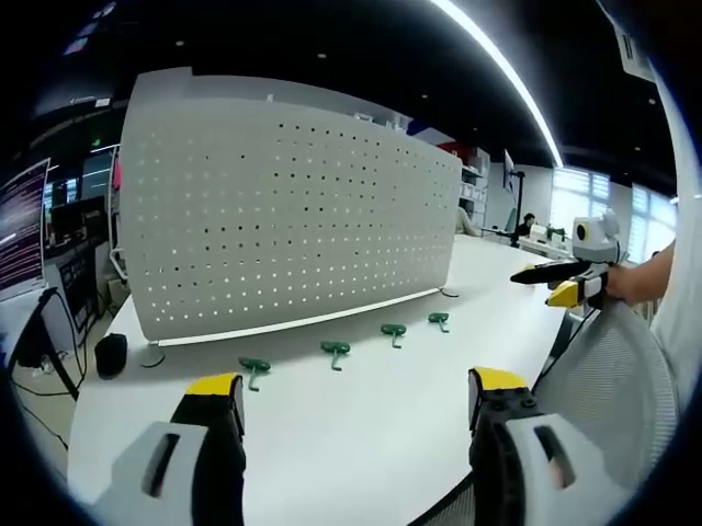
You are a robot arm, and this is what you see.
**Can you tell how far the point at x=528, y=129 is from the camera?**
2744 mm

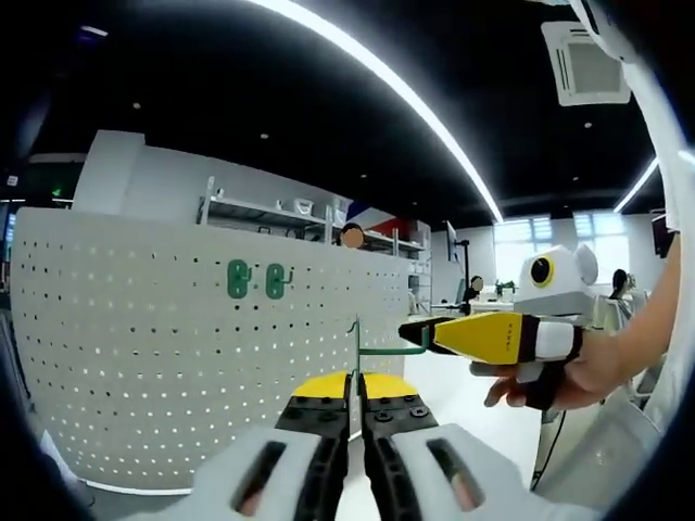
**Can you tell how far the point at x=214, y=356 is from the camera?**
214 mm

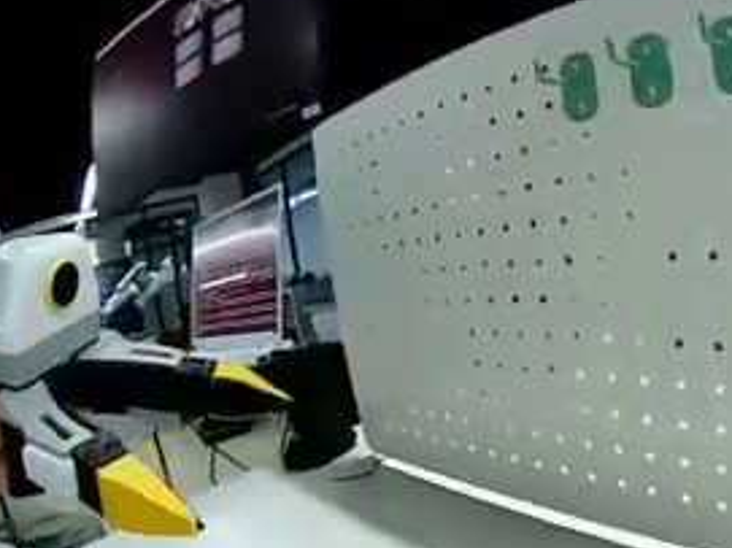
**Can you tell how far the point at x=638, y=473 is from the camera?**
325 mm

